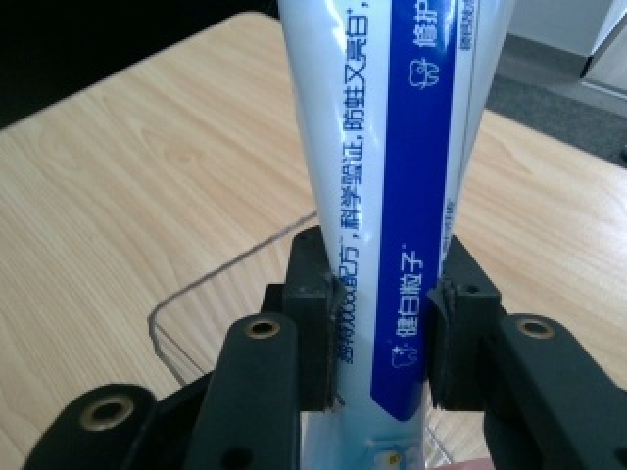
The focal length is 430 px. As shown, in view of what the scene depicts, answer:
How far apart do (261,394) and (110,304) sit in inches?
9.59

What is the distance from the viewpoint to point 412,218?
2.81 inches

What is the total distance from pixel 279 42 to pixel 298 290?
0.427 meters

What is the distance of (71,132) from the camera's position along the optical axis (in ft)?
1.257

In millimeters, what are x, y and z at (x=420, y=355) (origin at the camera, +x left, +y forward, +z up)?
(-20, 79, -23)

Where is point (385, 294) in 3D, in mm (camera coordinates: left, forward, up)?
(-13, 76, -11)

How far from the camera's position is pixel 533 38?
135.1cm

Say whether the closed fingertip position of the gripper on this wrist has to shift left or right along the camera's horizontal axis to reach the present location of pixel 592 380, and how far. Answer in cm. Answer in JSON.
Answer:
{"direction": "right", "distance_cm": 2.3}

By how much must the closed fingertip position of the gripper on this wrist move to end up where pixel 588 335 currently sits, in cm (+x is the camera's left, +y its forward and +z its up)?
(-13.5, 11.2, -4.9)

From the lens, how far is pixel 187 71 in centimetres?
42.6

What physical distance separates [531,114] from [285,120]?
1.123m

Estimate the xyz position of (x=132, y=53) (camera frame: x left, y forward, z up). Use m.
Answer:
(0.254, 0.608, 0.255)

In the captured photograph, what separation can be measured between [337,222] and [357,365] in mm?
28

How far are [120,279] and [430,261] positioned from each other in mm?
251

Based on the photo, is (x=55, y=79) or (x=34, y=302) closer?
(x=34, y=302)

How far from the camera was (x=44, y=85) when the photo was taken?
55.2cm

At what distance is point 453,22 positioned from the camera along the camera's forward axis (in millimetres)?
64

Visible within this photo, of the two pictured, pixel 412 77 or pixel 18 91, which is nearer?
pixel 412 77

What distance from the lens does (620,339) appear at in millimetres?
220

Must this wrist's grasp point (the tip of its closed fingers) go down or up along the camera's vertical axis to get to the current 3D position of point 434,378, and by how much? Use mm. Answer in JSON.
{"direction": "down", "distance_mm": 21}

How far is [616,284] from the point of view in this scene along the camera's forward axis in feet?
0.785

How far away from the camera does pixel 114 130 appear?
378 millimetres

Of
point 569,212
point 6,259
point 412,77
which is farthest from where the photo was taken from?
point 6,259

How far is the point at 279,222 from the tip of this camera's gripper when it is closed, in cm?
18.7

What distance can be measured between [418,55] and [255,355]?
52 mm

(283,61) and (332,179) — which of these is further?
(283,61)

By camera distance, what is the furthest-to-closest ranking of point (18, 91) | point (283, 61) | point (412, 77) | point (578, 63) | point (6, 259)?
point (578, 63)
point (18, 91)
point (283, 61)
point (6, 259)
point (412, 77)
